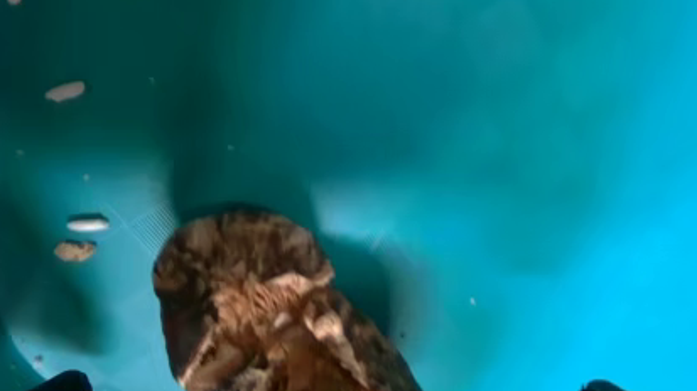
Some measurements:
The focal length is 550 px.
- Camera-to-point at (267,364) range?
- Estimated at 8.7 centimetres.
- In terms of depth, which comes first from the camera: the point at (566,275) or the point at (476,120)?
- The point at (476,120) is the nearer one.
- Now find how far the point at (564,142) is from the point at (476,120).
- Around 1.9 centimetres.
